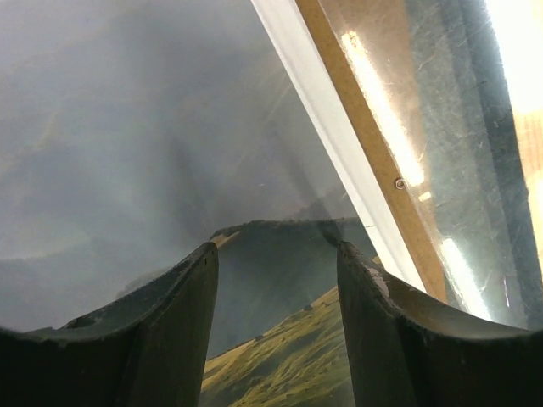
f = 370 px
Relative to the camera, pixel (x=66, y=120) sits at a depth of 13.6 centimetres.
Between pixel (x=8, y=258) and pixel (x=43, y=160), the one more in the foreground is pixel (x=43, y=160).
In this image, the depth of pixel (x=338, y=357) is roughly 18.3 centimetres.
